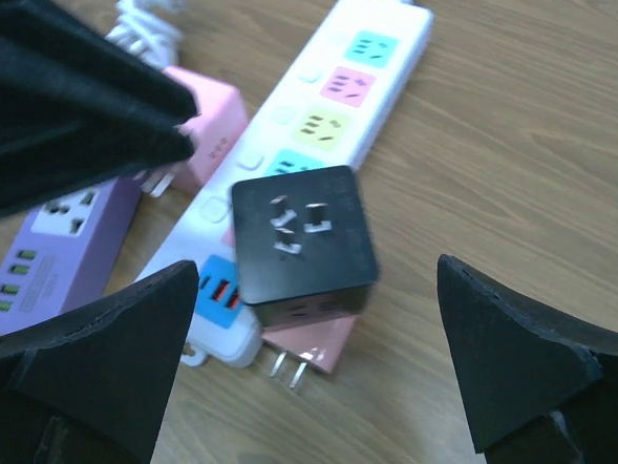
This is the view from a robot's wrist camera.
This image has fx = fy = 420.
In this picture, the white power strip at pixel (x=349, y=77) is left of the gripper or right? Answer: Should be right.
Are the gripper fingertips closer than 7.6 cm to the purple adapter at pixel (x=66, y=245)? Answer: No
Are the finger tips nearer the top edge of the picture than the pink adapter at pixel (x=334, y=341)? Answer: Yes.
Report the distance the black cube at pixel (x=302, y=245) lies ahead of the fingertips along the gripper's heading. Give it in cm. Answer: Close to 2.4 cm.
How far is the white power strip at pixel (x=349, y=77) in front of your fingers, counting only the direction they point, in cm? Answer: The white power strip at pixel (x=349, y=77): 18.9 cm.
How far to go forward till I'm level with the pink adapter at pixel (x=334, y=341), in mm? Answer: Roughly 9 mm ahead of the tips.
